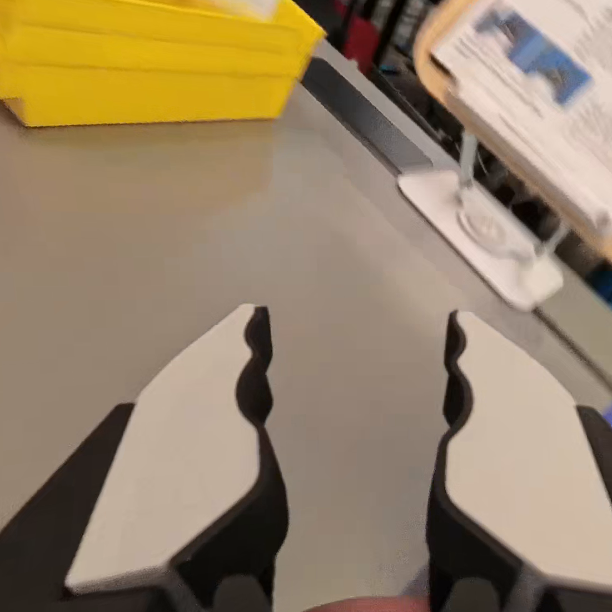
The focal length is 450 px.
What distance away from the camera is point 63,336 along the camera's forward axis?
27.1cm

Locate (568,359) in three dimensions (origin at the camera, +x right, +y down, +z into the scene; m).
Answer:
(0.293, 0.061, 0.459)

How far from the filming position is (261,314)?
12.2cm

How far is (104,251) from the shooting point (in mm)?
323

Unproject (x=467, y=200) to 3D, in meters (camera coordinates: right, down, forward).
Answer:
(0.224, -0.139, 0.603)

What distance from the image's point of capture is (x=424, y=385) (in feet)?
1.147

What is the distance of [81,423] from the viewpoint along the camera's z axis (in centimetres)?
24.1

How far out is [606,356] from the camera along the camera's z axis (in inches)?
19.53

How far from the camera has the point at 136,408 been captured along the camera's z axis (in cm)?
9.1

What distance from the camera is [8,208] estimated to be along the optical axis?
0.320m

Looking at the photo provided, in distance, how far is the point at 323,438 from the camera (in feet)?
0.931

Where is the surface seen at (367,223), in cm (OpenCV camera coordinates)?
(6.9, -8.3, 47.8)
